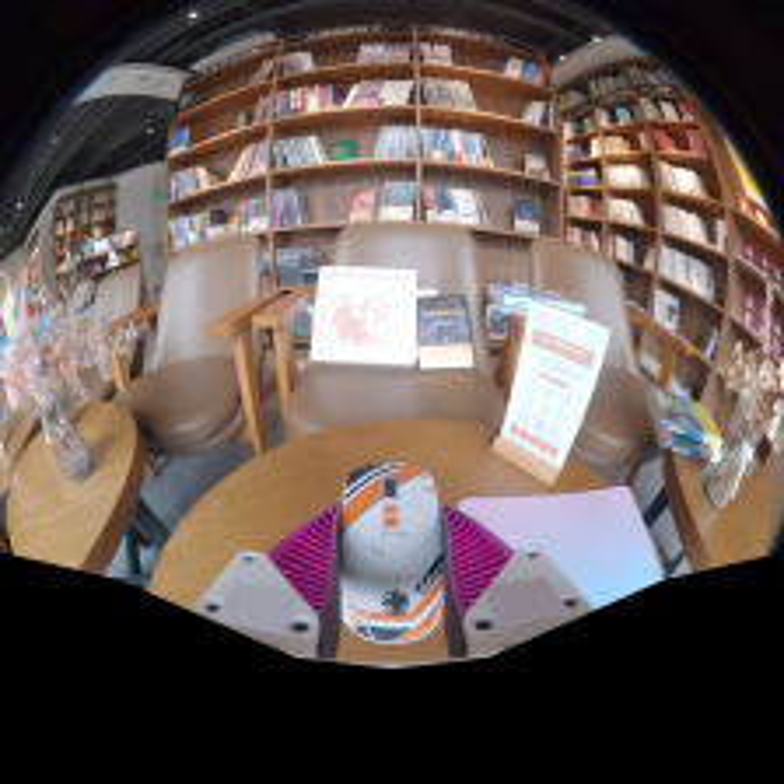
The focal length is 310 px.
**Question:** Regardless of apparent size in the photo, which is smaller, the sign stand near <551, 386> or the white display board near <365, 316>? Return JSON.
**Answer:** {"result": "sign stand"}

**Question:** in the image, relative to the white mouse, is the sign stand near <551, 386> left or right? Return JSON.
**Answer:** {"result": "right"}

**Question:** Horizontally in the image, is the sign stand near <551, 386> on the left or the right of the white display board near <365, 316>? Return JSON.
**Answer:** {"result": "right"}

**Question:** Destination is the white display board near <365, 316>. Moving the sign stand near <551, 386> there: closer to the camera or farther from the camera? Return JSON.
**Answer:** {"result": "farther"}

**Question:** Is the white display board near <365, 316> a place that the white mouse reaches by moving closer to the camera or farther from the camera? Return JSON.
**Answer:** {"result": "farther"}

